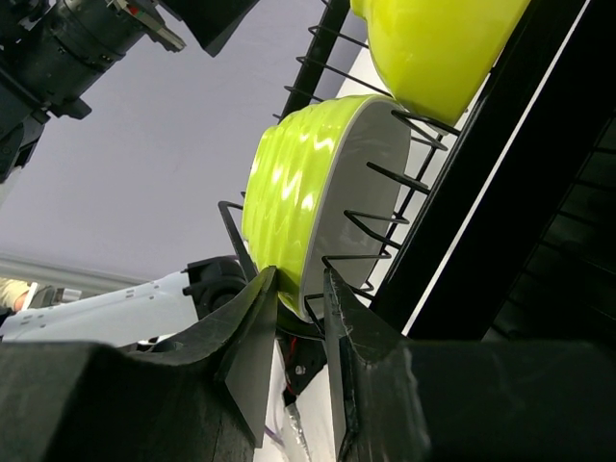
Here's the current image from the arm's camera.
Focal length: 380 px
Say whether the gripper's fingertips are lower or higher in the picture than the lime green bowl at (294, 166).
lower
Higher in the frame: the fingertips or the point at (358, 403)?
the fingertips
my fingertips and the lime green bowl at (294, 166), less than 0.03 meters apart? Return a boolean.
false
